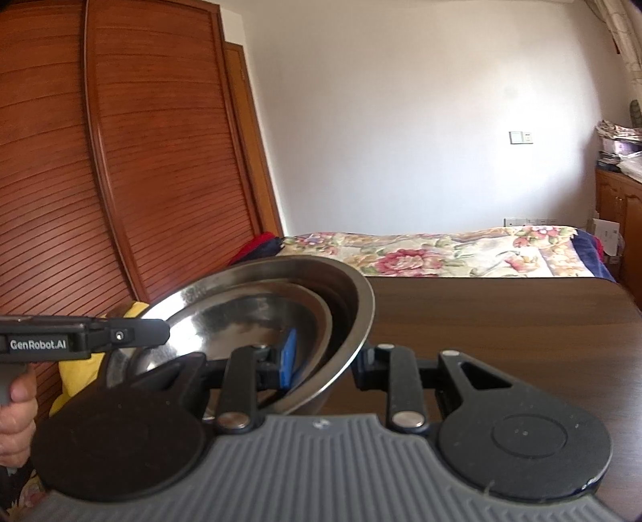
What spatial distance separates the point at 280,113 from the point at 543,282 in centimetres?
229.6

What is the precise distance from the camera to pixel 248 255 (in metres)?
1.28

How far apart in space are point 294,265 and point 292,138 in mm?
2252

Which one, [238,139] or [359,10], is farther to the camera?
[359,10]

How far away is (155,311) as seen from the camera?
0.19 m

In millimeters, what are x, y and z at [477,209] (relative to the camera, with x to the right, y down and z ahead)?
(1066, -384, 1845)

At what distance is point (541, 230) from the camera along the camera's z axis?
1.05 m

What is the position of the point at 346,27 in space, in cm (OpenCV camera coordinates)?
(17.1, -172.0, 166.2)

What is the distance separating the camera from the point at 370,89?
181.6 centimetres

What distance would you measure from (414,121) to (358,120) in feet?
1.33

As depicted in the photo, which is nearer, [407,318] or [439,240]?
[407,318]

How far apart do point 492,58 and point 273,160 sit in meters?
1.88

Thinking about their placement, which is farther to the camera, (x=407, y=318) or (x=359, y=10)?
(x=359, y=10)

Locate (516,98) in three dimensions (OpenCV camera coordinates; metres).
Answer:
(1.260, -1.077, 1.412)

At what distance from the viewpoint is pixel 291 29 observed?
181.2cm

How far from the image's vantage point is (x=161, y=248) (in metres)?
0.96

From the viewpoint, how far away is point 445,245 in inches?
47.60

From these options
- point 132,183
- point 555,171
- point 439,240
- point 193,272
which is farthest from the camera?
point 555,171

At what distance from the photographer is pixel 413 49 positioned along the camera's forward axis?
1.57 metres

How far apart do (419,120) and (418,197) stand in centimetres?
54.8

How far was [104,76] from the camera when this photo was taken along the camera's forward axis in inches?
25.53

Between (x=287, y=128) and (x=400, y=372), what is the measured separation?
2.41m

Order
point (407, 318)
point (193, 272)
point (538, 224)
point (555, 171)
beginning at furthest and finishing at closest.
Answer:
point (538, 224), point (555, 171), point (193, 272), point (407, 318)
